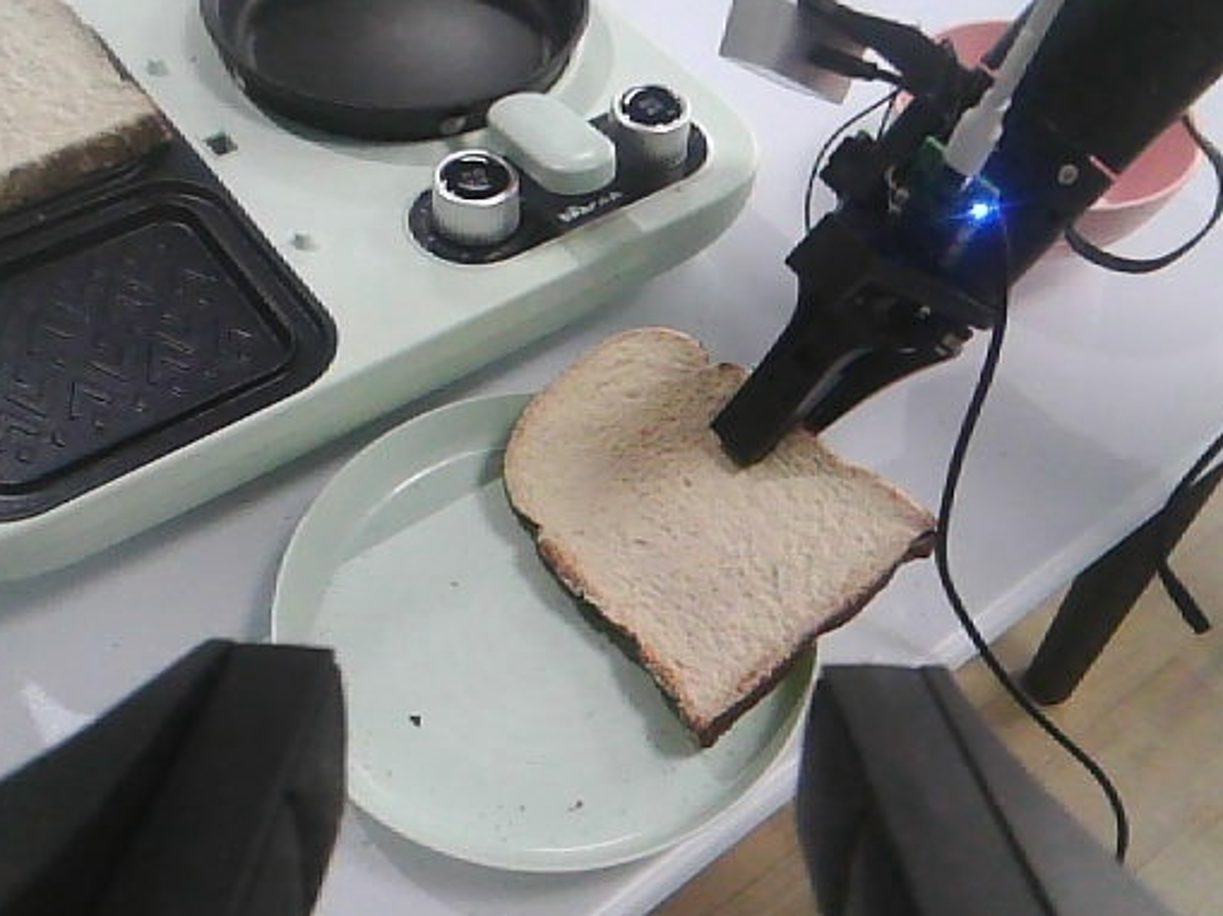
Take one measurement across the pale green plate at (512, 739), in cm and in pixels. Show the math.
True size ~ 17.5 cm
Opposite edges: (319, 494), (698, 828)
Size in the image = sqrt((698 - 319)**2 + (828 - 494)**2) = 505 px
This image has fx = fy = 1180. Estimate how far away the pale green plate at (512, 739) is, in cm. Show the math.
Depth = focal length * true size / size in the image = 1180 * 17.5 / 505 = 40.9 cm
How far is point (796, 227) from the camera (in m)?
0.555
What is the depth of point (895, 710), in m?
0.105
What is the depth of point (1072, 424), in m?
0.491
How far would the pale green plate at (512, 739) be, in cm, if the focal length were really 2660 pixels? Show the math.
Depth = focal length * true size / size in the image = 2660 * 17.5 / 505 = 92.2 cm
